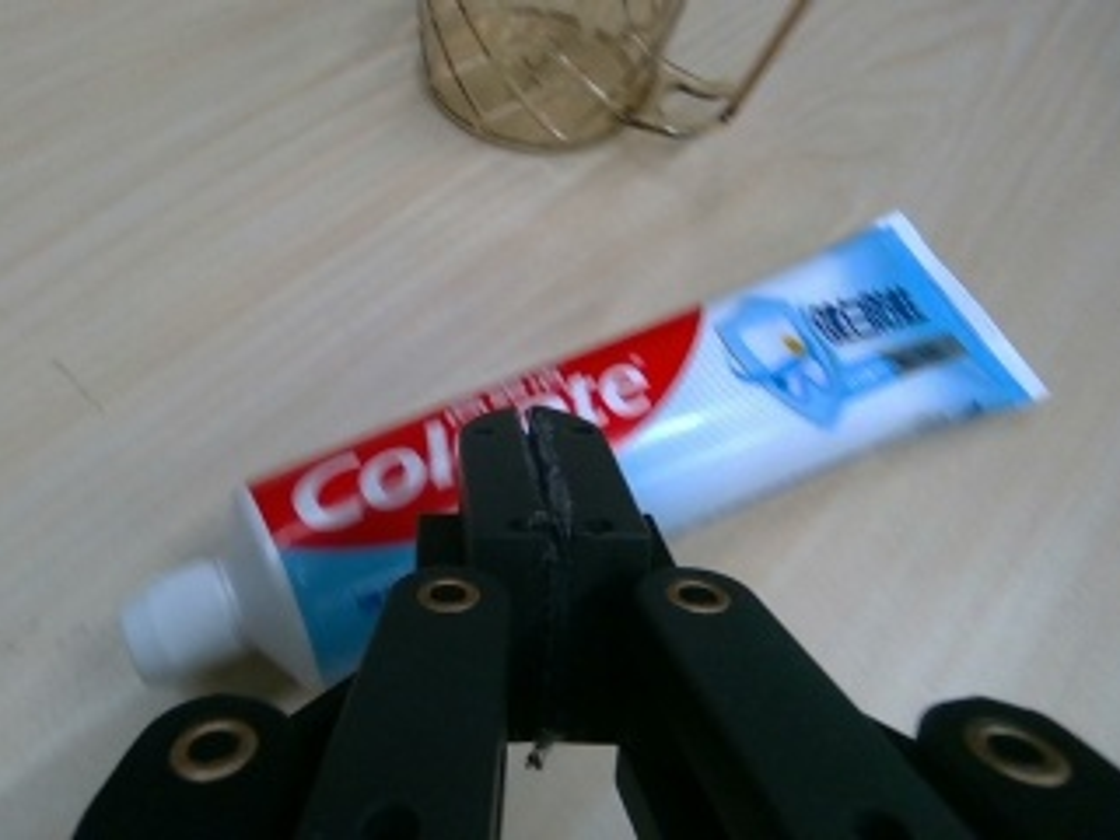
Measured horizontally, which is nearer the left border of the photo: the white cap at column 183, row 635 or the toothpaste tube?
the white cap
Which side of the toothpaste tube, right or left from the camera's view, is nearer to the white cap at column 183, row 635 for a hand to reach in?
left
